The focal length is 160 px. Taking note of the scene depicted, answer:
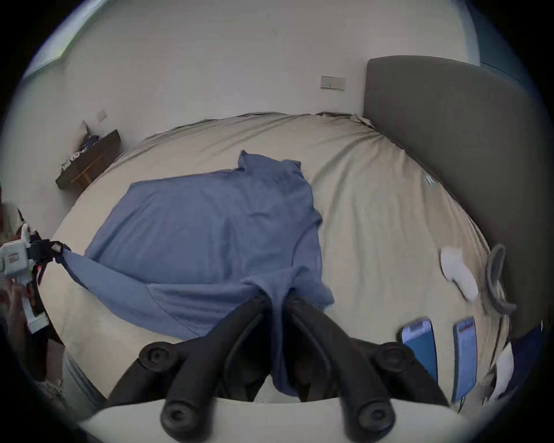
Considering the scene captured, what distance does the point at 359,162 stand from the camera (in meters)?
0.47

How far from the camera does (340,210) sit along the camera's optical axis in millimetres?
328

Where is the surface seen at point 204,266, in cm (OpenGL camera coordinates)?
(-11.9, -7.4, -24.8)

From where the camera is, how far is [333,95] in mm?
908

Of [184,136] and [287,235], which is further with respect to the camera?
[184,136]

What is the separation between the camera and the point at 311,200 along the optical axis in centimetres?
32.8

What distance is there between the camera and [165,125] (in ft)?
3.41

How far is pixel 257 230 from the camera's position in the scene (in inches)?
11.60

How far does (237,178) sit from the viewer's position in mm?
412

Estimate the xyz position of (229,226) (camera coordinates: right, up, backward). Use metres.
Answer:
(-0.090, -0.009, -0.302)

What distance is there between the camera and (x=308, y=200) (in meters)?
0.33

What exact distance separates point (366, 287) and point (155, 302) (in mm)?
318

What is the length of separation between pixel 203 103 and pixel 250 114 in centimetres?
38.6

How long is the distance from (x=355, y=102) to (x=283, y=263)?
1.30m

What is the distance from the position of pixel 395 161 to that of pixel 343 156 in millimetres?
227

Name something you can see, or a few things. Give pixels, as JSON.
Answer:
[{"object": "grey padded headboard", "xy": [449, 150]}]

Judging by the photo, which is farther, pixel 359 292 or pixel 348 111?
pixel 348 111
